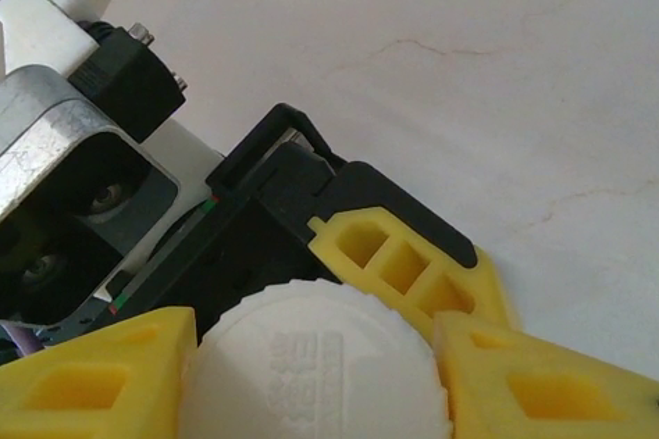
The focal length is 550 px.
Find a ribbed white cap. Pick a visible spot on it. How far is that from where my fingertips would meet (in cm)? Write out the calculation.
Where the fingertips would meet: at (316, 336), depth ~ 9.4 cm
Ribbed white cap: at (312, 378), depth ~ 8.1 cm
Forward = object depth - fingertip depth = 8.1 - 9.4 = -1.3 cm
Right of the fingertips ~ -0.1 cm
Down from the fingertips ~ 0.2 cm
Distance = sqrt(forward**2 + right**2 + down**2) = sqrt((-1.3)**2 + (-0.1)**2 + 0.2**2) = 1.3 cm
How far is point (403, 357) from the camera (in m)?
0.082
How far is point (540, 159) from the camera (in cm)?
30.5
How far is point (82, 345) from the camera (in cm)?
7.7
